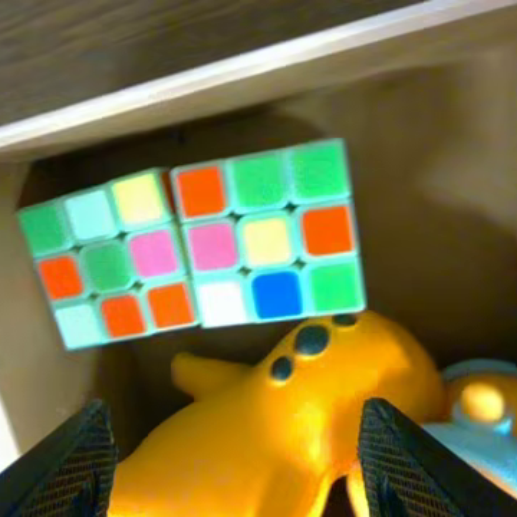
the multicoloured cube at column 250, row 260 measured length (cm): 11.4
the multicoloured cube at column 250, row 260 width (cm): 5.5
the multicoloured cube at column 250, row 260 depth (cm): 15.6
